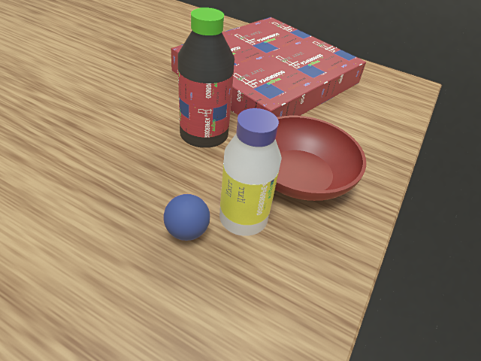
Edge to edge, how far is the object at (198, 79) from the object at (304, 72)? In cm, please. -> 2.7 cm.
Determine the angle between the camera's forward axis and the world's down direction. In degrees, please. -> 46°.
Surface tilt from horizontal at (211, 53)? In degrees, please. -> 60°.
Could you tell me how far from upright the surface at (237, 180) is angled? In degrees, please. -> 1°.
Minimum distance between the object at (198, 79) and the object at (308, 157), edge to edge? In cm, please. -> 3.5 cm.
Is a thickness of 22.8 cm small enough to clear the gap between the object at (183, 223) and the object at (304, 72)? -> No.
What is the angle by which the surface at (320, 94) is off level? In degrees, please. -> 90°.
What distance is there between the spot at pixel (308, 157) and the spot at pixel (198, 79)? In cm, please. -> 14.5 cm.
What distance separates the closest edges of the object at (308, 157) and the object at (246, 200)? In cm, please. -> 0.5 cm.
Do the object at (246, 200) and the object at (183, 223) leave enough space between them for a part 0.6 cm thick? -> Yes.
